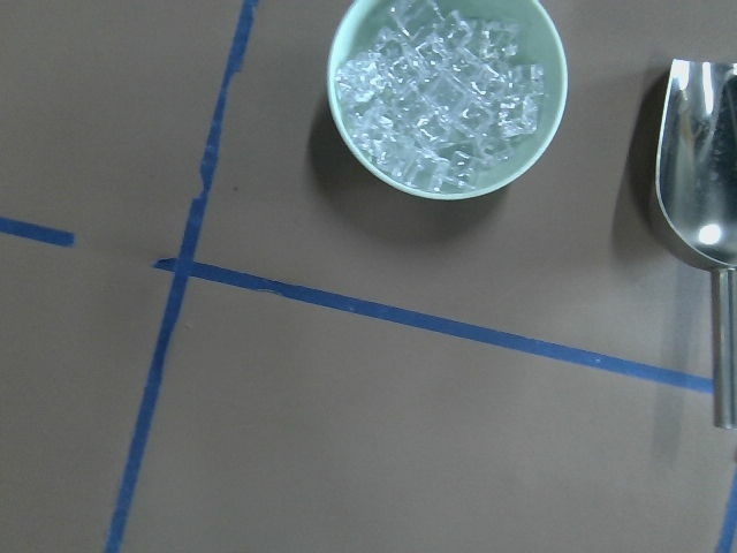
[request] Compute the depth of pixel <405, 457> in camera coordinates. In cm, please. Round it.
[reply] That's 35 centimetres.
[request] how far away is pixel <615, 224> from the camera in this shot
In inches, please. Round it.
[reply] About 14 inches from the camera.
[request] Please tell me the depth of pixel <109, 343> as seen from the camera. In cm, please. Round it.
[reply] Around 34 centimetres.
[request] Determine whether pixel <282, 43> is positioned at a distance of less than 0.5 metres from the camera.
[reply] yes
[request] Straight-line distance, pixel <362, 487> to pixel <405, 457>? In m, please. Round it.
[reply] Around 0.03 metres.
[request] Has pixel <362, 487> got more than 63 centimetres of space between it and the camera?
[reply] no
